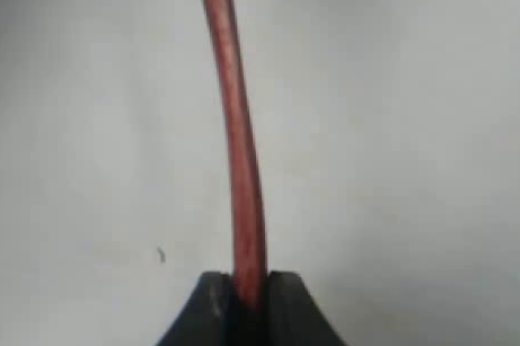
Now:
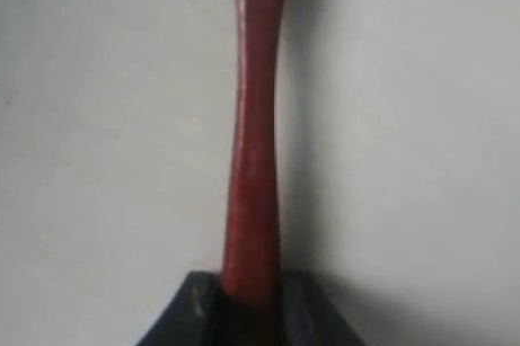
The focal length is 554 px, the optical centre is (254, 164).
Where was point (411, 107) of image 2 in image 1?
out of view
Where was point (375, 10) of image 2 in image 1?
out of view
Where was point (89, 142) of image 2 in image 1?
[138, 18]
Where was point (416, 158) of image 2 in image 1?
[345, 11]
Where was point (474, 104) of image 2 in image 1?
out of view
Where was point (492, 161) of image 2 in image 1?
[386, 10]
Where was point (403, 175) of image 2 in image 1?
[339, 23]
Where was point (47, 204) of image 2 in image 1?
[113, 68]
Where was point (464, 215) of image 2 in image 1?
[376, 47]
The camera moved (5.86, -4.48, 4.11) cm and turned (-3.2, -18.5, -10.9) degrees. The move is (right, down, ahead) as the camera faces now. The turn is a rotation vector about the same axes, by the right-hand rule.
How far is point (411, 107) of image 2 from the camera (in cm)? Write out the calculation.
Same point in image 1: out of view, so can't triangulate
Depth ~ 11.0 cm
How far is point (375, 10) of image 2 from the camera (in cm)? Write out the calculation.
Same point in image 1: out of view, so can't triangulate
Depth ~ 10.6 cm
